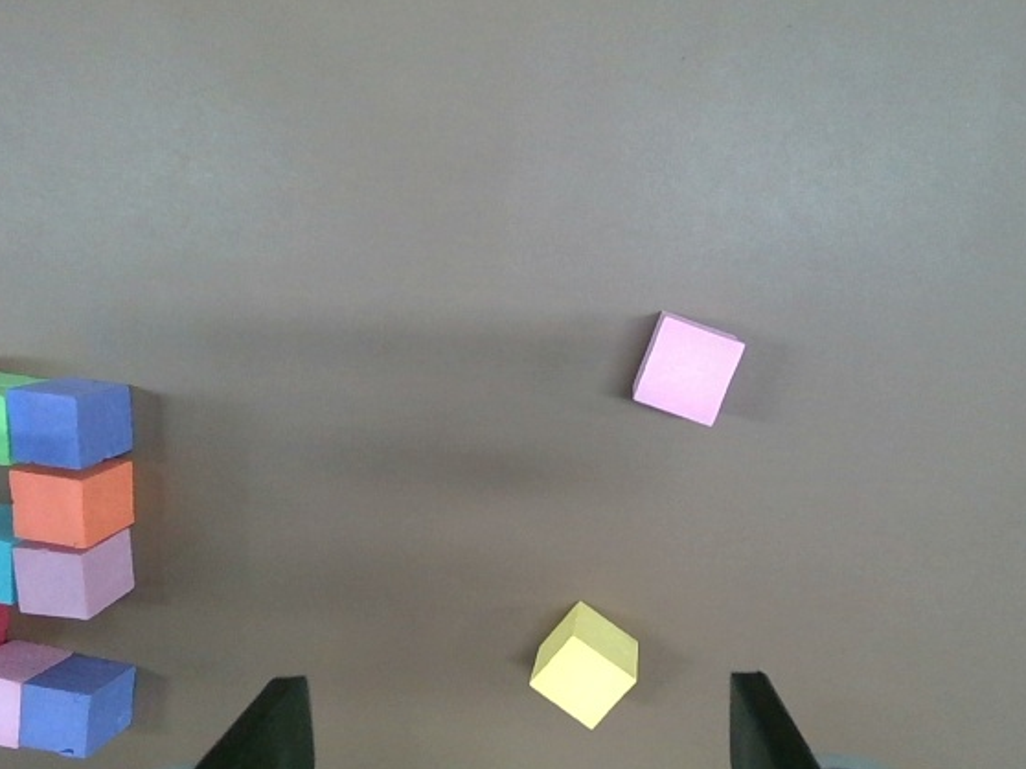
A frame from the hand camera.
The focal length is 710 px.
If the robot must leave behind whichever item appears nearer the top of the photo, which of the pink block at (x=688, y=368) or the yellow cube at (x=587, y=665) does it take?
the yellow cube
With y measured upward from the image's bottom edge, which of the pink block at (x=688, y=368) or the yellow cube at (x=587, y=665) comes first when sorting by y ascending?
the yellow cube
